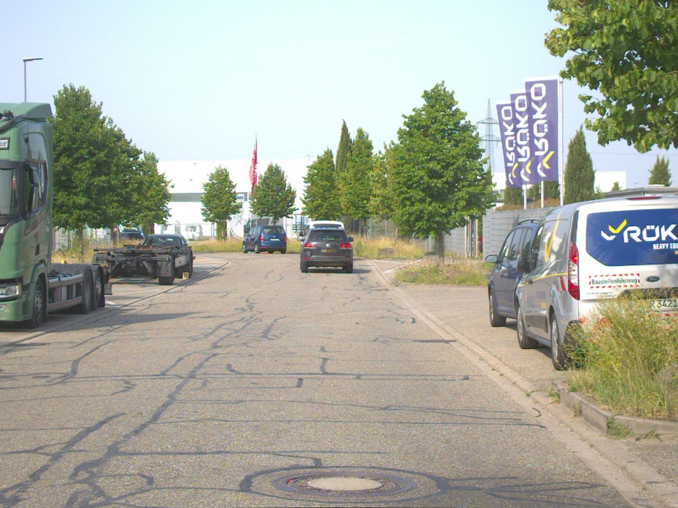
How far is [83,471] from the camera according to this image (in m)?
9.06

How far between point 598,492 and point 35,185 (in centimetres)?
1676

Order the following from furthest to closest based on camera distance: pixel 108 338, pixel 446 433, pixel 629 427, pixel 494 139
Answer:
pixel 494 139 → pixel 108 338 → pixel 446 433 → pixel 629 427

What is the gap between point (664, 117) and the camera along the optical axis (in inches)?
413

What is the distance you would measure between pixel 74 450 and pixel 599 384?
4253mm

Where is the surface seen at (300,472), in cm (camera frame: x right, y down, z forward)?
(-24, 135, 901)

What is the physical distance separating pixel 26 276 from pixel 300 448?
14264 millimetres

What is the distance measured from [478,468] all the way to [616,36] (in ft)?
11.3

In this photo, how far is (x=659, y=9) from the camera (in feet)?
39.6

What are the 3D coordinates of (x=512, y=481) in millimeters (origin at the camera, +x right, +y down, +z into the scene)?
(1055, 1375, 8856)

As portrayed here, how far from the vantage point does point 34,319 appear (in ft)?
77.6

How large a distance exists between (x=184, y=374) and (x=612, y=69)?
626cm

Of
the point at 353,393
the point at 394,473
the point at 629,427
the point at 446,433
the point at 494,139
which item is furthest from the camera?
the point at 494,139

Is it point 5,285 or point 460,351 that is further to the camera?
point 5,285

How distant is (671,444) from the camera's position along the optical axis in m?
9.94

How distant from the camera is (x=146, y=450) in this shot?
32.7 feet

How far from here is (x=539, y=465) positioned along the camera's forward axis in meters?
9.46

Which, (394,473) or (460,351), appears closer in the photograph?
(394,473)

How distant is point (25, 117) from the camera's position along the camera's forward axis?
79.1 feet

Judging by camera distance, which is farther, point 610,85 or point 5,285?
point 5,285

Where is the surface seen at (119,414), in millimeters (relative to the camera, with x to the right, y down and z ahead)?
(-1830, 1328, 12109)

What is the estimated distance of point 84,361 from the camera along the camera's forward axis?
17571mm

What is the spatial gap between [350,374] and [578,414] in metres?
4.23
